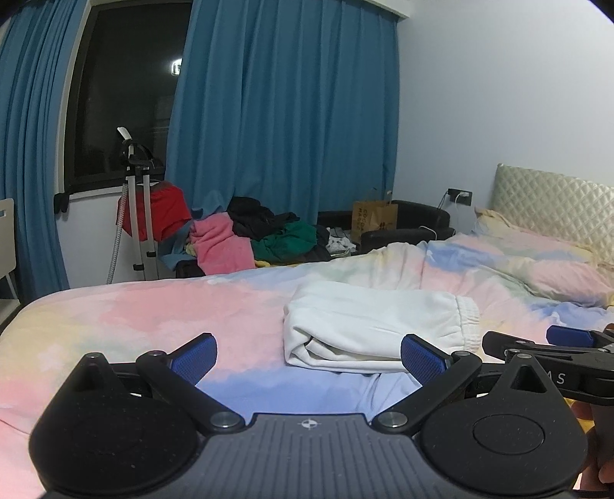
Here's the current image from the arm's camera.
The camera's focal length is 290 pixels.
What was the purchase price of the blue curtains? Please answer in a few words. The photo cannot show that.
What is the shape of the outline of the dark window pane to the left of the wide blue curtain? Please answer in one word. Rectangular
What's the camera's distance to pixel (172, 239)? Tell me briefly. I'd say 1.46 metres.
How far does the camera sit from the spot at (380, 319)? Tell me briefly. That's 0.52 metres.
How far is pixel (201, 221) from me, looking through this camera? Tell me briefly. 1.51 metres or so.
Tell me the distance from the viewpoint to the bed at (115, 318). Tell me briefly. Roughly 0.54 metres from the viewpoint.
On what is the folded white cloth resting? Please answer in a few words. On the bed.
